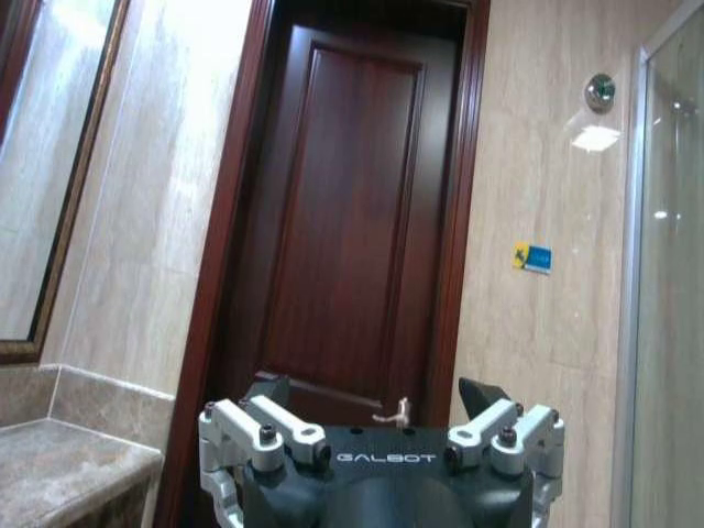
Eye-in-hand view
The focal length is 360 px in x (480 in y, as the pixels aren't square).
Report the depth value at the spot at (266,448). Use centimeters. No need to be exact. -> 12 cm
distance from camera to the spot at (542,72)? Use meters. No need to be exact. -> 1.08 m
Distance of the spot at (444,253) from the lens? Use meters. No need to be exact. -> 1.02 m
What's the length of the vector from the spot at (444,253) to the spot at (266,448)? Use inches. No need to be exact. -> 37 in
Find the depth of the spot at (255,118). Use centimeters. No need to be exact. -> 112 cm
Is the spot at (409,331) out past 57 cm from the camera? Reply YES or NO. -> YES
